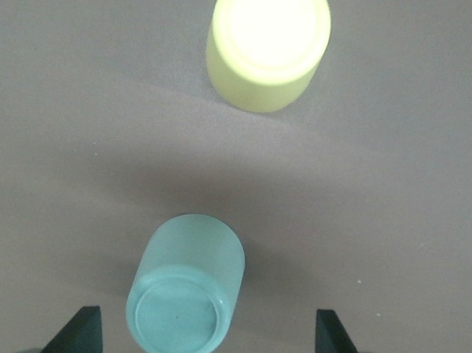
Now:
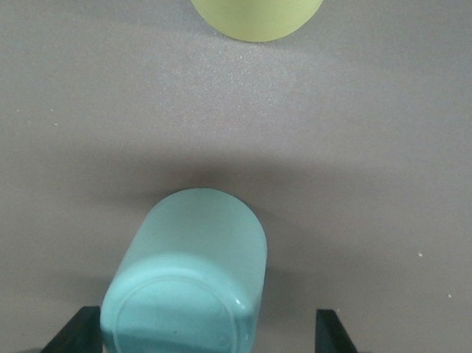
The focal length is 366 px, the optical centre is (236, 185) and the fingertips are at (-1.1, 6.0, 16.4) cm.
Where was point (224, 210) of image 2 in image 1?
[217, 234]
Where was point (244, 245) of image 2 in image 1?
[229, 262]
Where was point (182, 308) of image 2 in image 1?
[184, 301]
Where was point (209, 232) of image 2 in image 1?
[205, 251]
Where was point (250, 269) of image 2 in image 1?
[231, 280]
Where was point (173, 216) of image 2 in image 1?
[179, 235]
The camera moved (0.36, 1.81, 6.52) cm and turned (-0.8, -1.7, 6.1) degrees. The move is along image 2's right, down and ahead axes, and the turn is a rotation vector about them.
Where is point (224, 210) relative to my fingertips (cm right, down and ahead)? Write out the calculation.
In image 1: (217, 234)
Lens distortion: small
Corrected for the turn = (217, 234) rotated by (0.8, 1.7, -6.1) degrees = (233, 230)
Parallax in y = 230 - 210 = 20 px
Pixels from centre = 230 - 185 = 45 px
Depth = (focal length · move down - pixels from centre · move ahead) / parallax = (366 · 1.81 - 45 · 6.52) / 20 = (662.46 - 293.4) / 20 = 369.06 / 20 = 18.5 cm
Right of the camera = (x - centre x) · depth / focal length = (224 - 236) · 18.5 / 366 = -0.6 cm
Down from the camera = (y - centre y) · depth / focal length = (210 - 185) · 18.5 / 366 = 1.3 cm
From the fingertips = (right, down, depth) - fingertips = (-0.6, 1.3, 18.5) - (-1.1, 6.0, 16.4) = (0.5, -4.7, 2.1) cm
Would the fingertips close on that exact spot? no
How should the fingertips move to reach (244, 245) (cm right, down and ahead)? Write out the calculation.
In image 1: (229, 262)
Lens distortion: small, but the shift is too small to rely on once the turn is undone
Depth by eye ≈ 16.3 cm
Right of the camera = (x - centre x) · depth / focal length = (244 - 236) · 16.3 / 366 = 0.4 cm
Down from the camera = (y - centre y) · depth / focal length = (245 - 185) · 16.3 / 366 = 2.7 cm
From the fingertips = (right, down, depth) - fingertips = (0.4, 2.7, 16.3) - (-1.1, 6.0, 16.4) = (1.5, -3.3, -0.1) cm
Would the fingertips close on that exact spot? no
